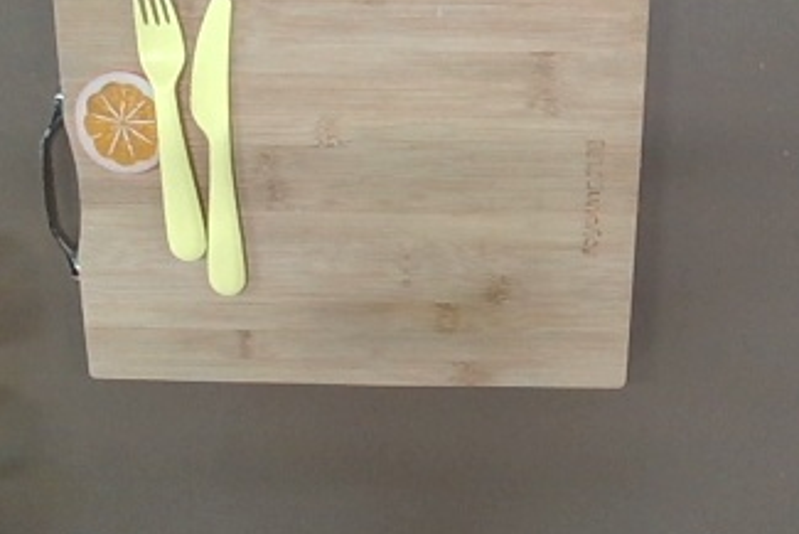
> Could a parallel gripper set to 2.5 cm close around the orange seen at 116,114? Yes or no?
No.
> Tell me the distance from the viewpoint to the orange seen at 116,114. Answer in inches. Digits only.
21.0
